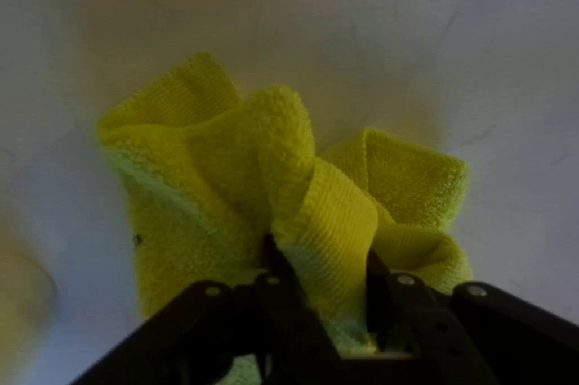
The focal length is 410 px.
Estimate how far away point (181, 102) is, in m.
0.184
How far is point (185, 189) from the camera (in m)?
0.159
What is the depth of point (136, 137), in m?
0.160
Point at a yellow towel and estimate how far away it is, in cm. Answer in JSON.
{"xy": [227, 179], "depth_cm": 16.1}
